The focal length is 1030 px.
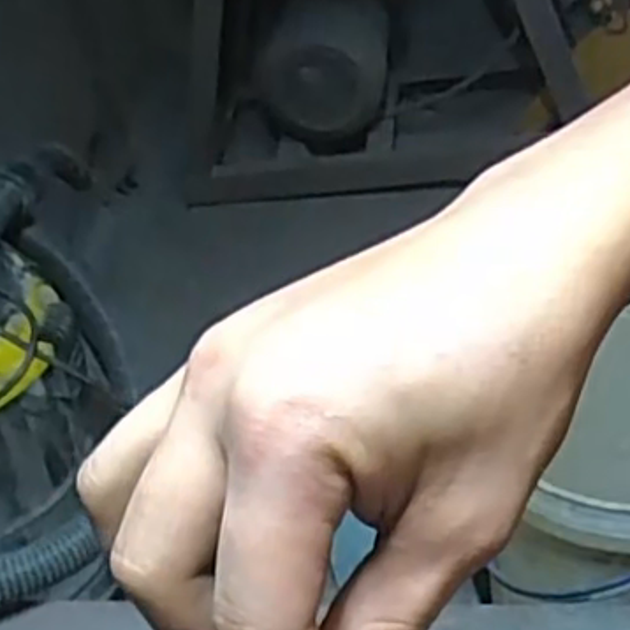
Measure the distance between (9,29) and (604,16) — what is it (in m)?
0.945

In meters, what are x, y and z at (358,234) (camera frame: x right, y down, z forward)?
(0.073, -0.135, 1.751)

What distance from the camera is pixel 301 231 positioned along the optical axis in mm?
1759

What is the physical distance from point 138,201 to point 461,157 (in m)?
0.544

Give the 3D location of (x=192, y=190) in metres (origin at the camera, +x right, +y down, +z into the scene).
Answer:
(-0.193, -0.195, 1.658)

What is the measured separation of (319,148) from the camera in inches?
67.31

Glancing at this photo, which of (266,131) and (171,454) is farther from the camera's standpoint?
(266,131)

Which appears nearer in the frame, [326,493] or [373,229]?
[326,493]

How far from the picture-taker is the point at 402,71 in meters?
1.745

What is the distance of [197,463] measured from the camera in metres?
0.207

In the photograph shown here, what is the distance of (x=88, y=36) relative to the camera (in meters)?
1.629

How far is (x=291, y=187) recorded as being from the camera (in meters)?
1.654

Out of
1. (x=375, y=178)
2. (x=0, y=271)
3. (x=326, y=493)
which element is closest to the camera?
(x=326, y=493)

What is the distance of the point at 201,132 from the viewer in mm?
1766

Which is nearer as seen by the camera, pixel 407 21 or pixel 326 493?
pixel 326 493

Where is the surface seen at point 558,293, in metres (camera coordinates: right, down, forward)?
(0.051, -0.005, 0.212)

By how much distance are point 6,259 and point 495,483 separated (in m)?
0.828

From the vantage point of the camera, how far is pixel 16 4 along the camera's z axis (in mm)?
1557

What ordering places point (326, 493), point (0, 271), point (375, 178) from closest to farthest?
point (326, 493), point (0, 271), point (375, 178)

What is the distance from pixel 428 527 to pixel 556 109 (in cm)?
152.1

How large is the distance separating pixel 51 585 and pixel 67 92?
3.471 ft

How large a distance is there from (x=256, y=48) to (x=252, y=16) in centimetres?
5.5

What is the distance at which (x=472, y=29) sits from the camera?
5.724 feet
